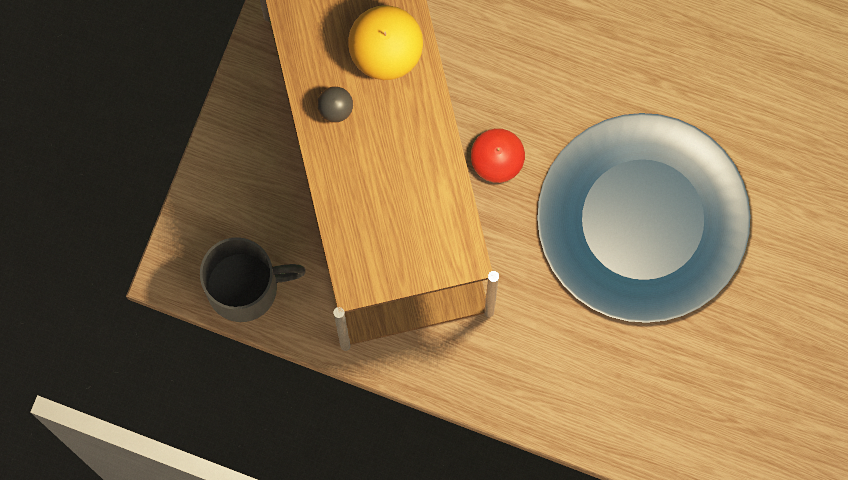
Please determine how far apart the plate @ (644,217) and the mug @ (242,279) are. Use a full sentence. The straight-line distance between the plate @ (644,217) and the mug @ (242,279) is 0.48 meters.
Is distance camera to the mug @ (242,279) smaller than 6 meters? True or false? true
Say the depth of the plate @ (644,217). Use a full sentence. As far as I can tell, the plate @ (644,217) is 3.74 meters from the camera.
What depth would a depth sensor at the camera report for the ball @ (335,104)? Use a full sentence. The camera sees the ball @ (335,104) at a depth of 3.45 meters.
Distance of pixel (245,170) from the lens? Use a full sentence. Pixel (245,170) sits 3.76 meters from the camera.
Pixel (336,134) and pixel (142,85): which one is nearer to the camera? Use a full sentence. Between pixel (336,134) and pixel (142,85), the lens is nearest to pixel (336,134).
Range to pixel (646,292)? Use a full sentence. Pixel (646,292) appears at a camera distance of 3.72 meters.
